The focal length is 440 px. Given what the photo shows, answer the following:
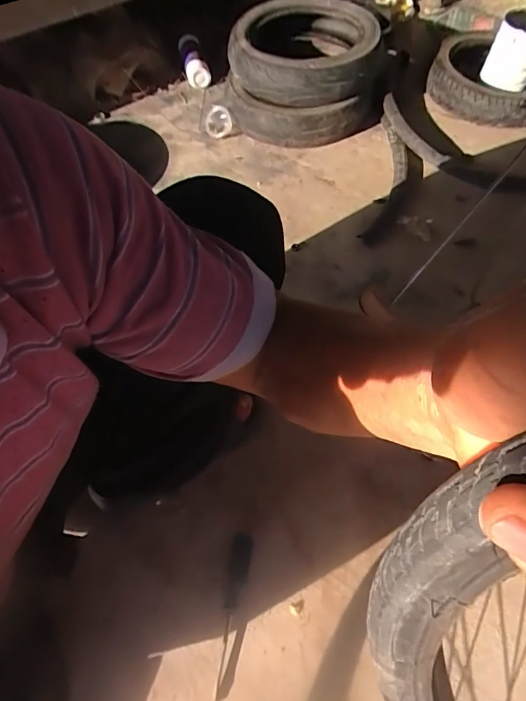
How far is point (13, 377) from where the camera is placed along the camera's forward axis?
0.238 metres

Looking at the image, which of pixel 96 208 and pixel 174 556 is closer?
pixel 96 208

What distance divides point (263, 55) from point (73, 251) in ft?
3.554

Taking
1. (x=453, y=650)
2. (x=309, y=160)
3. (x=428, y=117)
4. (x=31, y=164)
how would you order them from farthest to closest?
1. (x=428, y=117)
2. (x=309, y=160)
3. (x=453, y=650)
4. (x=31, y=164)

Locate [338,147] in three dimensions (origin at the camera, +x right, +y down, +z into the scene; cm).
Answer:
(19.9, -53.6, 116.5)

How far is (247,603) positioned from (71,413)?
1.365 ft

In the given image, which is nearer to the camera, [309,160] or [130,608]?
[130,608]

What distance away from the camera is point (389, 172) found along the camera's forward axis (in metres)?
1.119

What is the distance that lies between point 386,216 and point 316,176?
225 mm

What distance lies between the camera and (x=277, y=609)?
591mm

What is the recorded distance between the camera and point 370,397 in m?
0.225

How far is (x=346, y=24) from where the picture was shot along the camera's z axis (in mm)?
1221

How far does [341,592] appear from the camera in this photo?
1.974 feet

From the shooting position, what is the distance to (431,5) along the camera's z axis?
5.076 feet

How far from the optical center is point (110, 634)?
0.593 meters

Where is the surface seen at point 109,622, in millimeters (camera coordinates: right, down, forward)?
(-209, 370, 600)

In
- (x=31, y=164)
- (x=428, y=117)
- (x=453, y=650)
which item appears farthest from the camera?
(x=428, y=117)

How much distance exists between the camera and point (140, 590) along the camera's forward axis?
61.8 cm

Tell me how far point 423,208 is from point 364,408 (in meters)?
0.906

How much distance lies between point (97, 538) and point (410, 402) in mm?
600

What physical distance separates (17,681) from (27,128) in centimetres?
65.1

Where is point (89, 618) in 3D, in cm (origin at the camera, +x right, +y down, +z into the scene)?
(-23.5, 36.4, 60.1)

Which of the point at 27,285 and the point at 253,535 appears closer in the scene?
the point at 27,285
